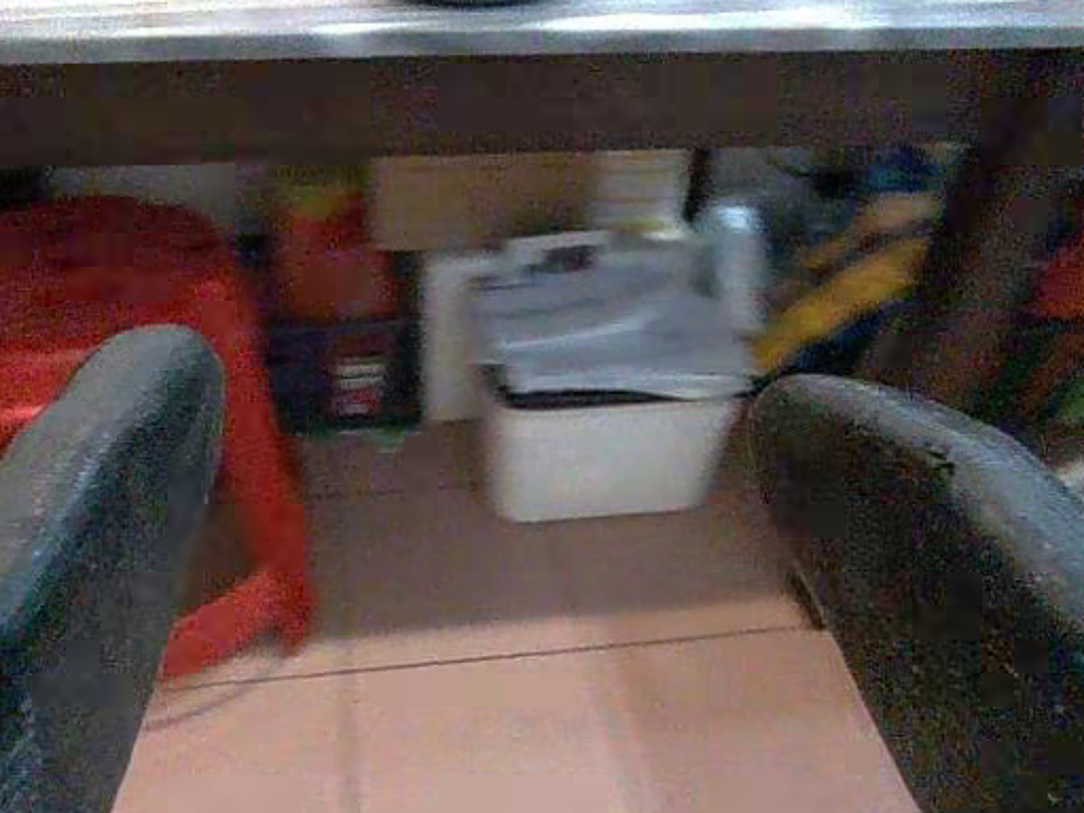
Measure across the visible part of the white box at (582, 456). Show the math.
Real size ≈ 30.1 cm
Endpoints: (482, 449), (717, 467)
Size in the image = √((717 − 482)² + (467 − 449)²) = 236 px
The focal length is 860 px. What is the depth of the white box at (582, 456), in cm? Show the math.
Depth = focal length × real size ÷ size in the image = 860 × 30.1 ÷ 236 = 109.7 cm
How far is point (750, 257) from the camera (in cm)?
115.0
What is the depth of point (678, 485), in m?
1.105
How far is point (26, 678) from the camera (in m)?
0.059
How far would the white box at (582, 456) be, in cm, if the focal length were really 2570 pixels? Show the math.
Depth = focal length × real size ÷ size in the image = 2570 × 30.1 ÷ 236 = 327.8 cm
